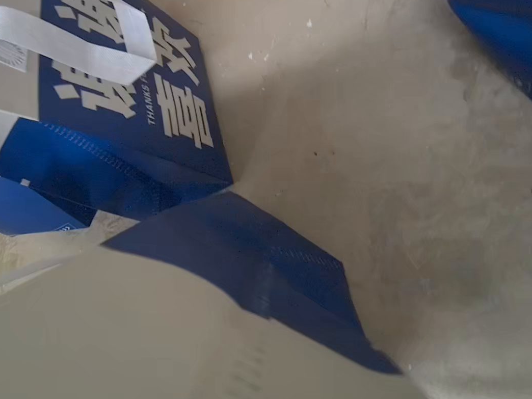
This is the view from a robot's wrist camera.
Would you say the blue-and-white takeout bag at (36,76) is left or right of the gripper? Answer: Left.
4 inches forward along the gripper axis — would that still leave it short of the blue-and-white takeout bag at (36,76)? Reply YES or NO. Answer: YES.
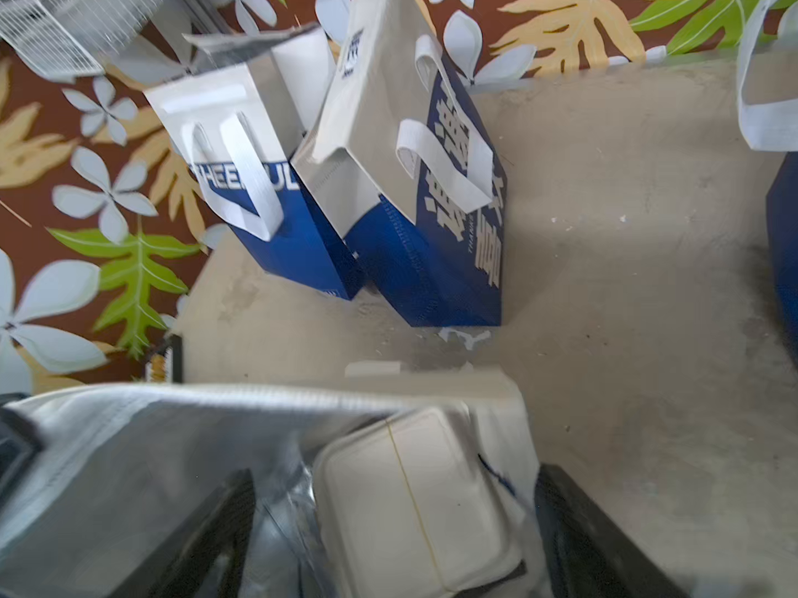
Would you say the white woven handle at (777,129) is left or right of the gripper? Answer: Right.
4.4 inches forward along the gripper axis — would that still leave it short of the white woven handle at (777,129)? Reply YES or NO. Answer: YES.
